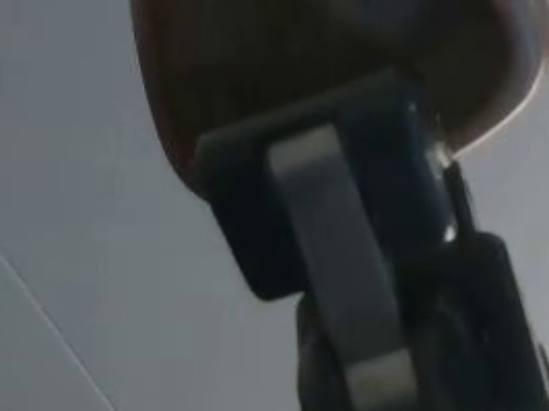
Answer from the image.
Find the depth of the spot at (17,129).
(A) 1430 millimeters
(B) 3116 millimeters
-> (A)
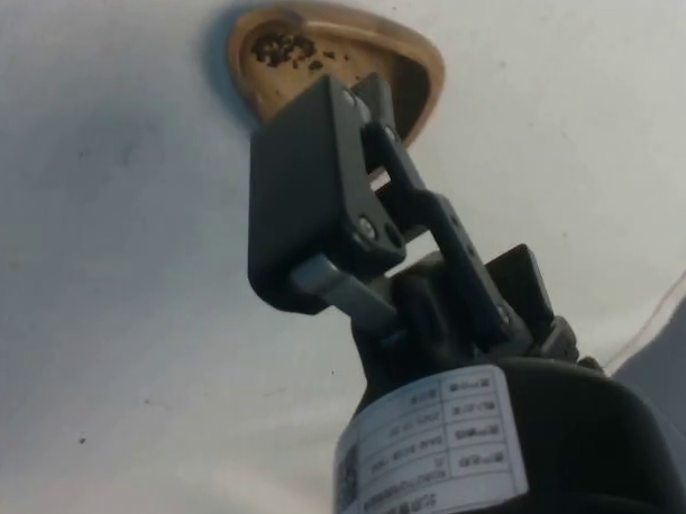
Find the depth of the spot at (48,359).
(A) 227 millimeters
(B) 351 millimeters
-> (B)
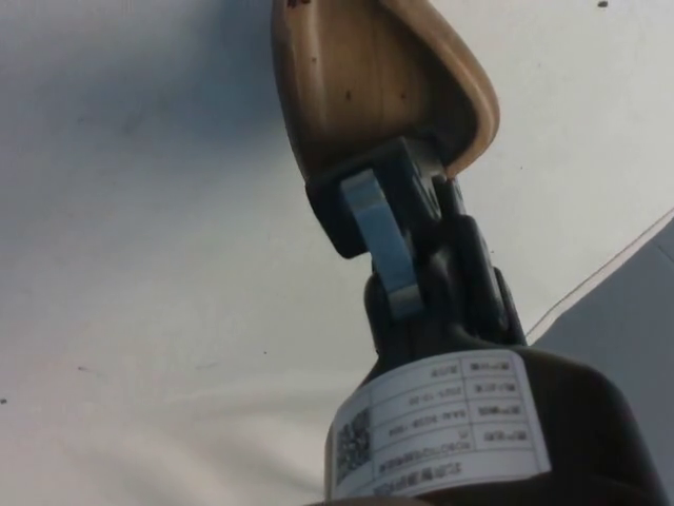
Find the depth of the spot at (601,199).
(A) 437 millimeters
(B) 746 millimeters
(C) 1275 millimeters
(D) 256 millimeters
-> (A)
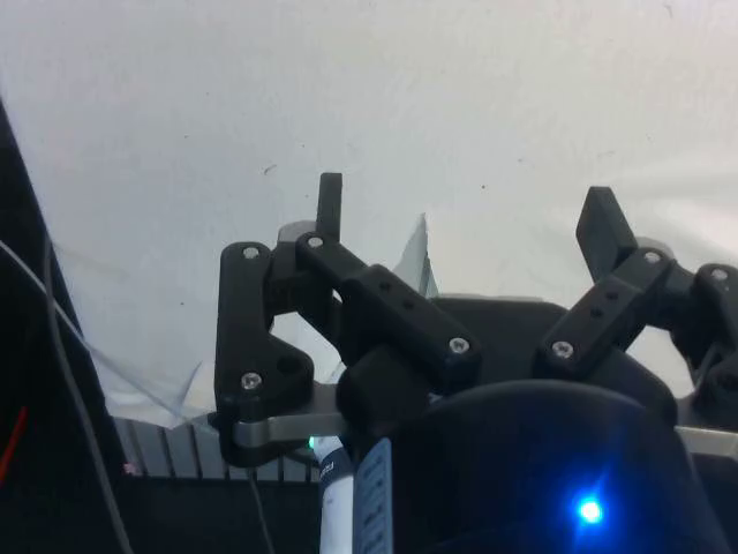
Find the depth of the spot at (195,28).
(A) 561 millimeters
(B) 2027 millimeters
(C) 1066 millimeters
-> (A)
